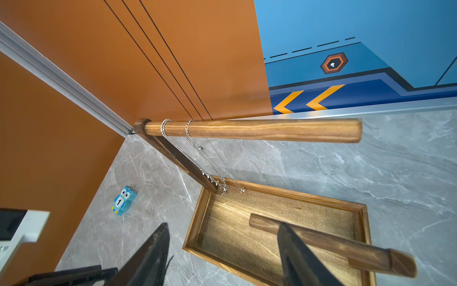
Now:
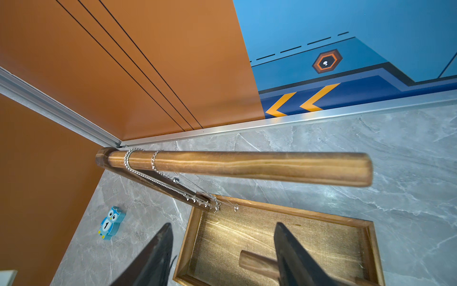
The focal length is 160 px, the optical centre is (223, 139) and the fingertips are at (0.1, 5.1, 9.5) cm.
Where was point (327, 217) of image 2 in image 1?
[325, 200]
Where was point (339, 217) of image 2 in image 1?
[336, 200]
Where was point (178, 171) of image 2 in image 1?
[207, 136]
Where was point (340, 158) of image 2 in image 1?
[340, 121]
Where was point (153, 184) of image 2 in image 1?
[175, 157]
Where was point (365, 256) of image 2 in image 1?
[358, 236]
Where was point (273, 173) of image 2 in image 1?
[288, 133]
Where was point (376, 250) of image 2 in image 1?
[368, 230]
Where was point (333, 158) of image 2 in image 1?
[334, 121]
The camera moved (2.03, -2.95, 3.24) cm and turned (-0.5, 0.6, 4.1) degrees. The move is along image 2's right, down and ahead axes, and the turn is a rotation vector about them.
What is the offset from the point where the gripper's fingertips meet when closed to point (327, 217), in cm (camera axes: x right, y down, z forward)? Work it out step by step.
Same point in image 1: (325, 200)
Lens distortion: small
Corrected for the turn = (325, 200) rotated by (0.5, -0.6, -4.1) degrees = (326, 191)
Parallax in y = 191 − 217 = -26 px
Pixels from centre = 191 − 139 = 52 px
Depth = (focal length × move down − pixels from centre × move ahead) ÷ parallax = (160 × (-2.95) − 52 × 3.24) ÷ (-26) = (-472 − 168.48) ÷ (-26) = -640.48 ÷ (-26) = 24.6 cm
Right of the camera ≈ 16.0 cm
Down from the camera ≈ 11.1 cm
From the fingertips = (right, down, depth) − fingertips = (16.0, 11.1, 24.6) − (0.1, 5.1, 9.5) = (15.9, 6.0, 15.1) cm
Between the fingers? no
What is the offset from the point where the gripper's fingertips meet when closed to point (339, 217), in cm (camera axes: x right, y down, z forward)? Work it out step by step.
Same point in image 1: (336, 200)
Lens distortion: small
Corrected for the turn = (336, 200) rotated by (0.5, -0.6, -4.1) degrees = (337, 190)
Parallax in y = 190 − 217 = -27 px
Pixels from centre = 190 − 139 = 51 px
Depth = (focal length × move down − pixels from centre × move ahead) ÷ parallax = (160 × (-2.95) − 51 × 3.24) ÷ (-27) = (-472 − 165.24) ÷ (-27) = -637.24 ÷ (-27) = 23.6 cm
Right of the camera ≈ 17.1 cm
Down from the camera ≈ 10.8 cm
From the fingertips = (right, down, depth) − fingertips = (17.1, 10.8, 23.6) − (0.1, 5.1, 9.5) = (17.0, 5.7, 14.1) cm
Between the fingers? no
